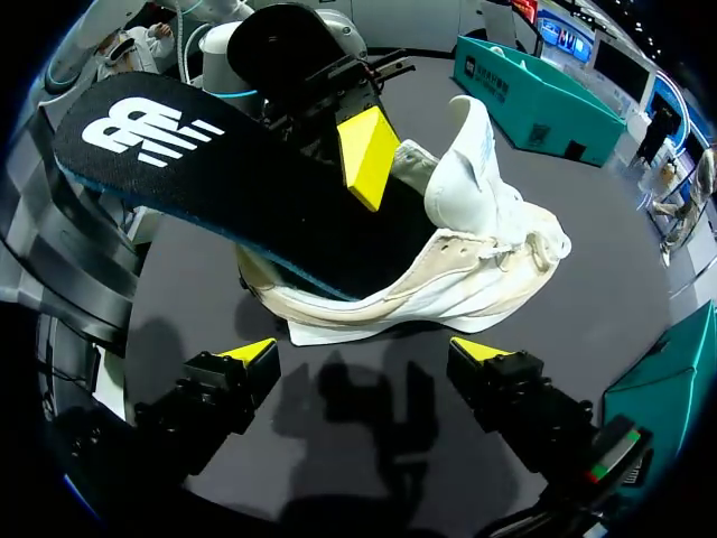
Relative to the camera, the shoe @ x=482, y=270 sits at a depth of 5.5 inches.
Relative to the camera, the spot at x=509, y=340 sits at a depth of 7.2 inches.
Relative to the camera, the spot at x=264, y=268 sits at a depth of 4.7 inches.
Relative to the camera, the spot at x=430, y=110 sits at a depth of 14.9 inches.
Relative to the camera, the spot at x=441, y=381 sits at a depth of 6.8 inches.
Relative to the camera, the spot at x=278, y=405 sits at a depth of 6.7 inches.
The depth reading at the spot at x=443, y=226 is 4.2 inches.
